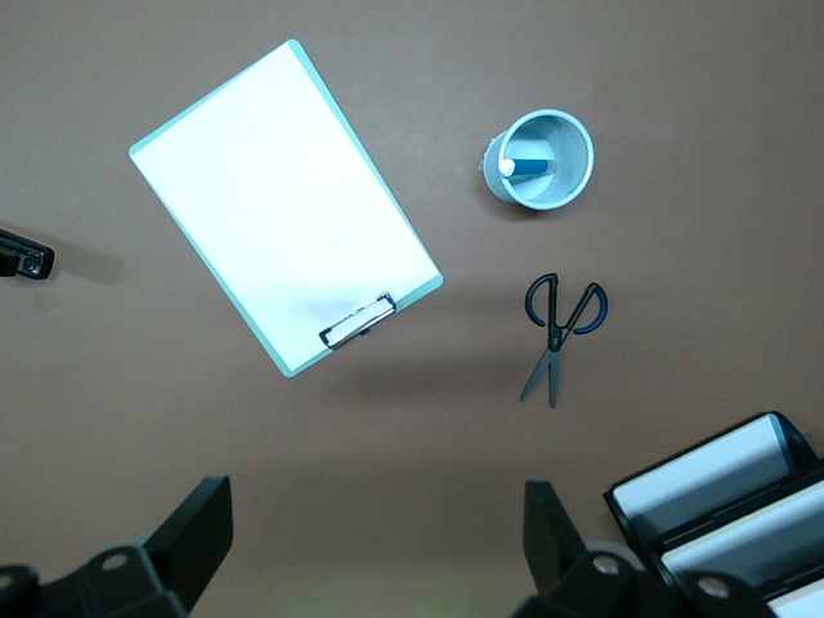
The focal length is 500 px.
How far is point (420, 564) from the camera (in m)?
0.65
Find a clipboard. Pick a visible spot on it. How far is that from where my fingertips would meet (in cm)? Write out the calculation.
Where the fingertips would meet: pixel (382, 492), depth ≈ 16.4 cm
Clipboard: pixel (283, 206), depth ≈ 55.7 cm
Forward = object depth - fingertip depth = 55.7 - 16.4 = 39.3 cm
Right of the fingertips ≈ -13.6 cm
Down from the fingertips ≈ -17.7 cm
Distance = √(forward² + right² + down²) = √(39.3² + (-13.6)² + (-17.7)²) = 45.2 cm
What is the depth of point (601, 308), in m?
0.59
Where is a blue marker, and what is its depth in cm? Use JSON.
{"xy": [524, 168], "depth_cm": 49.6}
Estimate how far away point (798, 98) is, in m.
0.55
